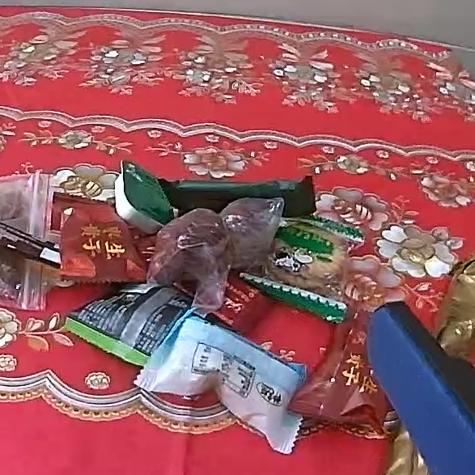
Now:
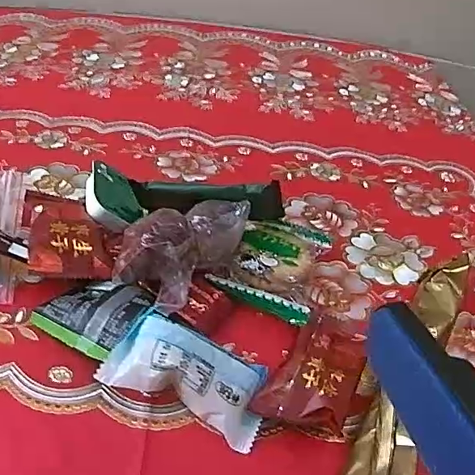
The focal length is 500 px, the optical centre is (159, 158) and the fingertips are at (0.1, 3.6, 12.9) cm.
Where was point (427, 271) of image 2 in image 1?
[459, 263]
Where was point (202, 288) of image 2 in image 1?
[238, 287]
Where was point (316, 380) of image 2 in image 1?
[356, 377]
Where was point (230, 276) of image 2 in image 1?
[265, 274]
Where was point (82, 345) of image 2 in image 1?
[119, 350]
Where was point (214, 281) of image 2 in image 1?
[249, 279]
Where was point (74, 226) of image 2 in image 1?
[105, 228]
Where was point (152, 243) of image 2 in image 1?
[188, 245]
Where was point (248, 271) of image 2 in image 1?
[283, 269]
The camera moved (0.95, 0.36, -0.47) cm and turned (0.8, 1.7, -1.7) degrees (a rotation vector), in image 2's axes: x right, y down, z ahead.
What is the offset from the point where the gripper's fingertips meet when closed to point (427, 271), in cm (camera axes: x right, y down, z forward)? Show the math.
Match in image 1: (459, 263)
Lens distortion: too large to triangulate
Depth by eye: about 28.8 cm
Right of the camera: about 17.6 cm
Down from the camera: about 7.4 cm
Offset = (right, down, depth) - fingertips = (17.6, 7.4, 28.8) - (0.1, 3.6, 12.9) = (17.5, 3.8, 15.9) cm
Would the fingertips close on that exact spot? no
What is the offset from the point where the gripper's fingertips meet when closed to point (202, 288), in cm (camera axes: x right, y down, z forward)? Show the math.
Match in image 1: (238, 287)
Lens distortion: too large to triangulate
Depth by eye: about 28.8 cm
Right of the camera: about 2.5 cm
Down from the camera: about 7.7 cm
Offset = (right, down, depth) - fingertips = (2.5, 7.7, 28.8) - (0.1, 3.6, 12.9) = (2.4, 4.1, 15.9) cm
Would the fingertips close on that exact spot? no
